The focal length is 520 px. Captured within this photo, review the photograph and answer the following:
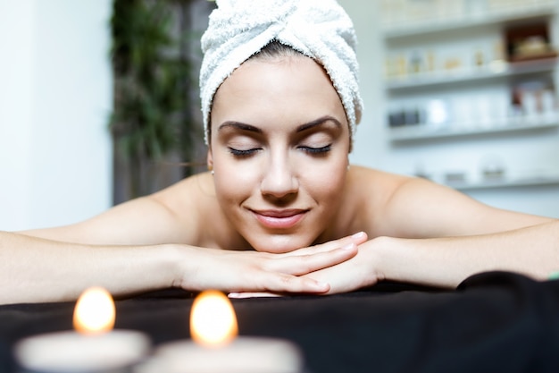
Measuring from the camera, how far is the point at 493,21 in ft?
13.4

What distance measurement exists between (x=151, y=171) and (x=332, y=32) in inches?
119

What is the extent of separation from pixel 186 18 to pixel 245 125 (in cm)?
373

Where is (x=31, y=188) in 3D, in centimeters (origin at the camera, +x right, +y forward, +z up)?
(-119, 250, -1)

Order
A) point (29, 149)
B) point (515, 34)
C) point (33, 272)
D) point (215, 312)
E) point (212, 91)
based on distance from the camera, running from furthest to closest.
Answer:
point (515, 34), point (29, 149), point (212, 91), point (33, 272), point (215, 312)

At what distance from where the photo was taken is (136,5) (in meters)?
3.62

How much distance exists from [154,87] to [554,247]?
10.7 ft

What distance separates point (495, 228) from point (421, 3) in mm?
3548

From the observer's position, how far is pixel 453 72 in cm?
419

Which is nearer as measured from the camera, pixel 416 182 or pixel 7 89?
pixel 416 182

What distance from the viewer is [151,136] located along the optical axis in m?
3.69

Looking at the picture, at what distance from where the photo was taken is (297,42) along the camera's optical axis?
118 centimetres

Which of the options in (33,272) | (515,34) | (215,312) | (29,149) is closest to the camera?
(215,312)

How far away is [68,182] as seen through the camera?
2789mm

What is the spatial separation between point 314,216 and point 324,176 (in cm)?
10

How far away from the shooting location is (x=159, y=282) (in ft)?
3.35

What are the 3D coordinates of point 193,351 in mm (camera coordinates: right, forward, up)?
(-53, 318, -100)

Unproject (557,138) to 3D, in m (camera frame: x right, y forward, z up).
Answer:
(2.16, 4.05, 0.37)

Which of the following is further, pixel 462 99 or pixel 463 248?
pixel 462 99

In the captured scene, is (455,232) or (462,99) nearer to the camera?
(455,232)

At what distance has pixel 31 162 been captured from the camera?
8.24ft

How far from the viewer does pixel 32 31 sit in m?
2.56

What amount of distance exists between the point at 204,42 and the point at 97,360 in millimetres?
1100
